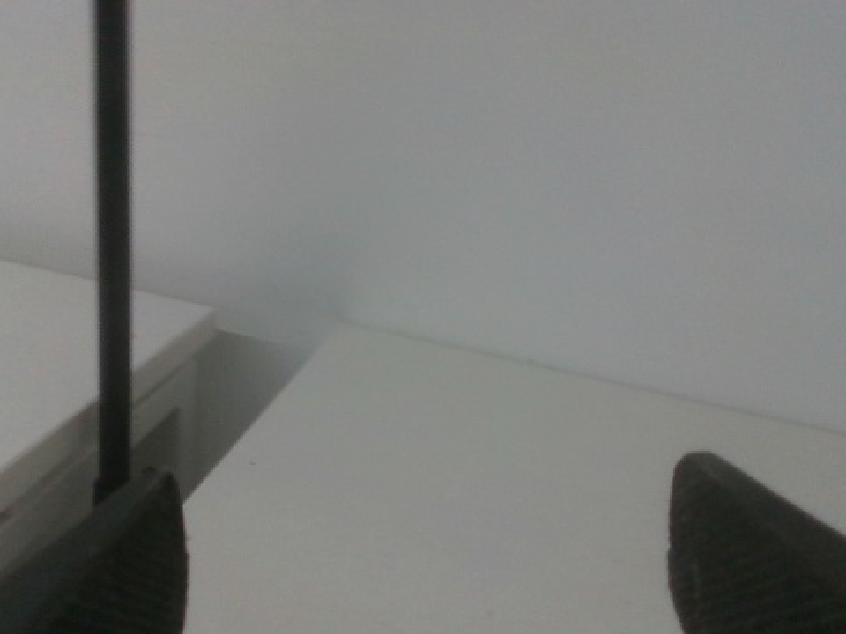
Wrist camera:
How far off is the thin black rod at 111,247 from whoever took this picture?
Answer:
18.1 inches
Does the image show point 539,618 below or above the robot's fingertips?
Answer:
below
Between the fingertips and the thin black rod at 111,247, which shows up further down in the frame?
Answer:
the fingertips
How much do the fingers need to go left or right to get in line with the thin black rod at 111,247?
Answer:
left 6.8 inches
